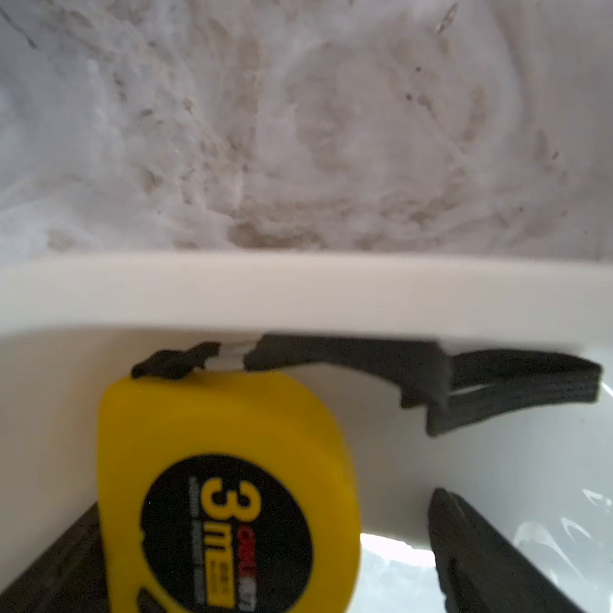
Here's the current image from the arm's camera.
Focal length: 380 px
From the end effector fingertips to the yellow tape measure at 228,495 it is 0.032m.
